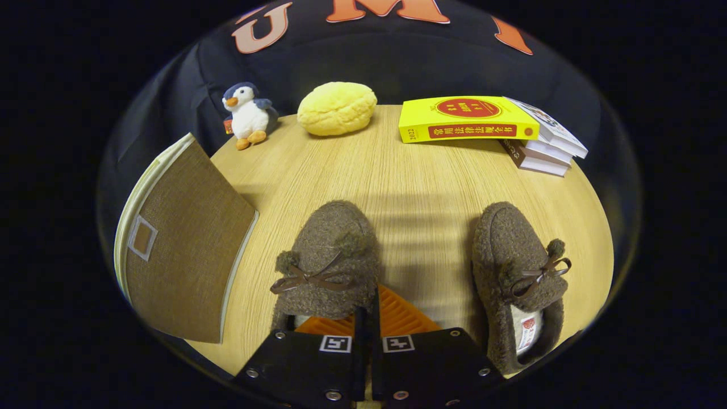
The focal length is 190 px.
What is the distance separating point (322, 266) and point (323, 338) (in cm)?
6.5

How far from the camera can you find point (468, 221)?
212 millimetres

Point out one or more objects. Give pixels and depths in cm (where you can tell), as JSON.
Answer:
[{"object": "storage box", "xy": [182, 244]}, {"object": "wooden table", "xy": [420, 182], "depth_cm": 25.9}, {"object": "plush penguin", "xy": [248, 115], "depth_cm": 34.3}, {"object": "yellow bun-shaped cushion", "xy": [337, 108], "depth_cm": 29.1}]

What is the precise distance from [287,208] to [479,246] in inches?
9.90

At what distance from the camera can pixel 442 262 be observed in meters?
0.19

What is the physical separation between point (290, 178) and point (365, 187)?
0.14m

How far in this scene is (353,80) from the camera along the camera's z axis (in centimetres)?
44.4

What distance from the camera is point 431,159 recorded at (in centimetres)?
28.6

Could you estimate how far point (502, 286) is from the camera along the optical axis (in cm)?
10.5

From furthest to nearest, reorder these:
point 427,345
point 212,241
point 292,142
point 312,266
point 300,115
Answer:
point 292,142, point 300,115, point 212,241, point 312,266, point 427,345

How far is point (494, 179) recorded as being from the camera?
24.5 centimetres

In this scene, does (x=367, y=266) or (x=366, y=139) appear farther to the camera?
(x=366, y=139)

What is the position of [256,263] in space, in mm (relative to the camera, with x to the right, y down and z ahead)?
(-150, 79, 208)

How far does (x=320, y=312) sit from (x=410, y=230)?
0.15 meters

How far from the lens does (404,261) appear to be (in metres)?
0.20

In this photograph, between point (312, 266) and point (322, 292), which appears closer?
point (322, 292)

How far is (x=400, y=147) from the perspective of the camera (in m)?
0.32

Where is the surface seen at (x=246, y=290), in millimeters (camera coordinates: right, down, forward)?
(-159, 118, 184)
